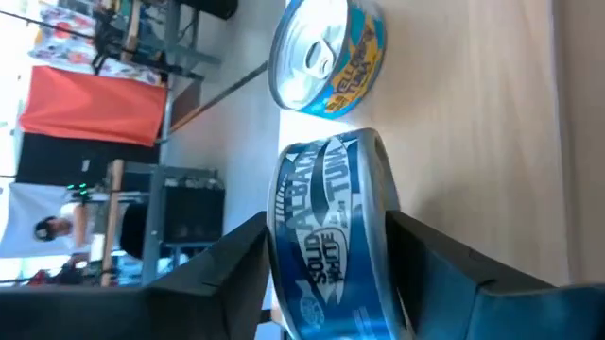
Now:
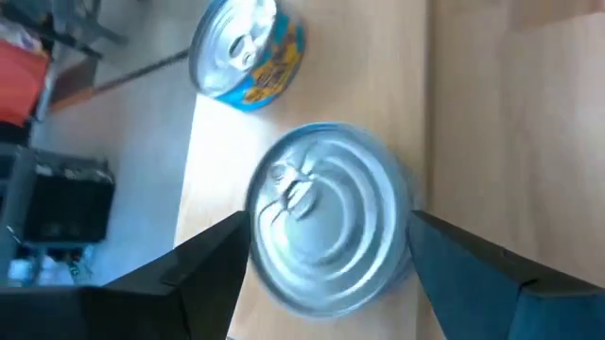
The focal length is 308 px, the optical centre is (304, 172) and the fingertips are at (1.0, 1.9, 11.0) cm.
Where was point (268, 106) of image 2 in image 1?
[353, 111]
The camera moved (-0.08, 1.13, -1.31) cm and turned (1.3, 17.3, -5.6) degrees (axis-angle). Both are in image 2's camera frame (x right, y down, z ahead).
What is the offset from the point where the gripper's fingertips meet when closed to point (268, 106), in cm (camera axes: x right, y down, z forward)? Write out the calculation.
In image 1: (353, 111)
Lens distortion: small
Without the rotation = (353, 111) rotated by (-1.3, -17.3, 5.6) degrees = (265, 119)
Shift in y = 119 − 106 = 13 px
Pixels from centre = 119 − 172 = -53 px
Depth = (focal length × move down − pixels from centre × move ahead) / shift = (308 × 1.13 − (-53) × (-1.31)) / 13 = (348.04 − 69.43) / 13 = 278.61 / 13 = 21.4 cm
Right of the camera = (x − centre x) × depth / focal length = (268 − 304) × 21.4 / 308 = -2.5 cm
Down from the camera = (y − centre y) × depth / focal length = (106 − 172) × 21.4 / 308 = -4.6 cm
Offset = (right, down, depth) − fingertips = (-2.5, -4.6, 21.4) − (1.0, 1.9, 11.0) = (-3.5, -6.5, 10.4) cm
If I closed now, would that point be between the fingertips? no
